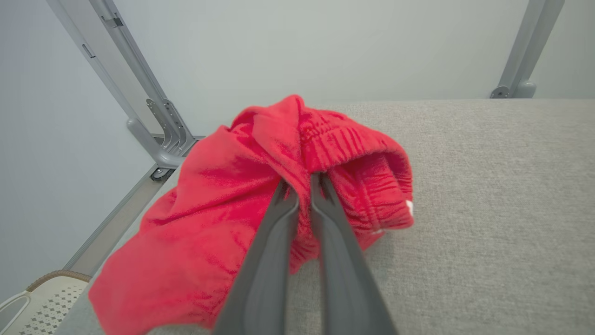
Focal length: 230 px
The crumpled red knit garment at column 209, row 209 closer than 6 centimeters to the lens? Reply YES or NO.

NO

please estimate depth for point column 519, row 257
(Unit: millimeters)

130 millimeters

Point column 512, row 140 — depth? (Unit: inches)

7.8 inches

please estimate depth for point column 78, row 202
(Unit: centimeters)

51.1 centimeters

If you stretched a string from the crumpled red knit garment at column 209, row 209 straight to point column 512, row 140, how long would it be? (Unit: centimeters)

25.8 centimeters

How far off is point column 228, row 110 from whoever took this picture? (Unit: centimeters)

63.9 centimeters

